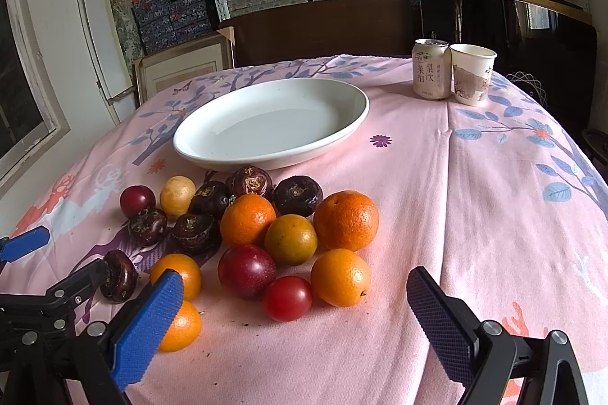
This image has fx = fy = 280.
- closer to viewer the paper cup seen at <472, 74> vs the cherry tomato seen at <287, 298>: cherry tomato
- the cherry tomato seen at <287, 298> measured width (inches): 1.2
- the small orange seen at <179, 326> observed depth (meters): 0.145
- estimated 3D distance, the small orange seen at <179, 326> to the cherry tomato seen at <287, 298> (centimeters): 7.0
